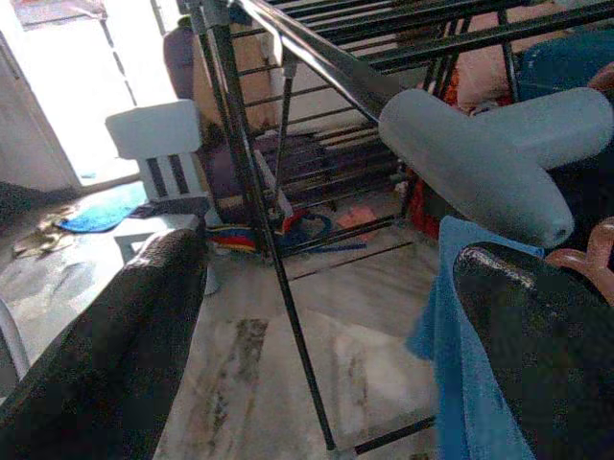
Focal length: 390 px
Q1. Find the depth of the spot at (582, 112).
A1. The spot at (582, 112) sits 4.1 inches from the camera.

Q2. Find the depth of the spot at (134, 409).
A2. The spot at (134, 409) sits 2.5 inches from the camera.

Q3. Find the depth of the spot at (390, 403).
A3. The spot at (390, 403) sits 35.3 inches from the camera.

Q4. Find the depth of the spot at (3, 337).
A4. The spot at (3, 337) sits 17.0 inches from the camera.

